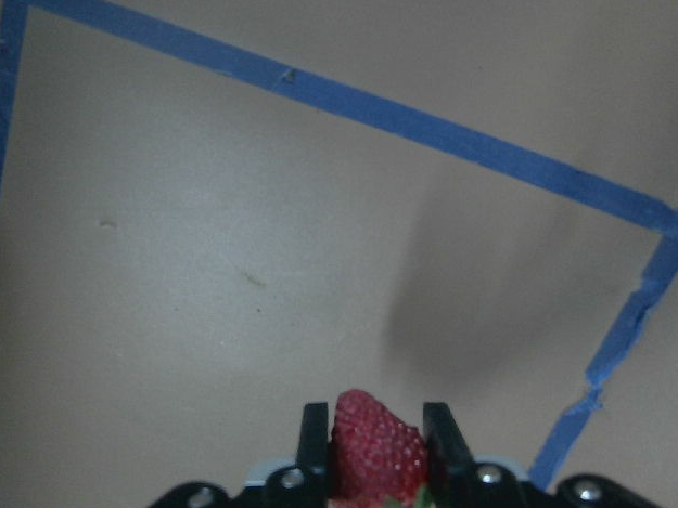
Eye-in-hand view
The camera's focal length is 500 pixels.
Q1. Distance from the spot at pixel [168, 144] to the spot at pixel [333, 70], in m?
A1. Around 0.06 m.

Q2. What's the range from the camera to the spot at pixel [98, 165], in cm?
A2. Around 18 cm.

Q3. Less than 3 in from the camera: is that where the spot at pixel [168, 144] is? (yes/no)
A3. No.

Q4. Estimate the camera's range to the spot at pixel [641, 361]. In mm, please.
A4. Around 174 mm.

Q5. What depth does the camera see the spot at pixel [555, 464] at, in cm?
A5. Around 19 cm.

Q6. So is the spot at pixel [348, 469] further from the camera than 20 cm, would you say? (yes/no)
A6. No.

